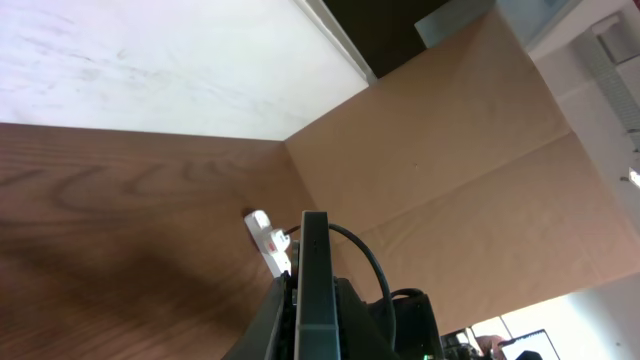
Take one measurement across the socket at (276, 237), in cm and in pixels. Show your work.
Actual size ~ 6.9 cm
Edges: (258, 247), (286, 233)
Size in pixels = sqrt((286 - 258)**2 + (247 - 233)**2) = 31 px
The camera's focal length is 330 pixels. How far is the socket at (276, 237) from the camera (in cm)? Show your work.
Depth = focal length * actual size / size in pixels = 330 * 6.9 / 31 = 73.5 cm
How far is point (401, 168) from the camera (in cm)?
103.5
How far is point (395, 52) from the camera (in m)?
1.047
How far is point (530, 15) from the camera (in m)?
2.723
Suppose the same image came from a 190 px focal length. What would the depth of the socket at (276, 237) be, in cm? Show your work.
Depth = focal length * actual size / size in pixels = 190 * 6.9 / 31 = 42.3 cm
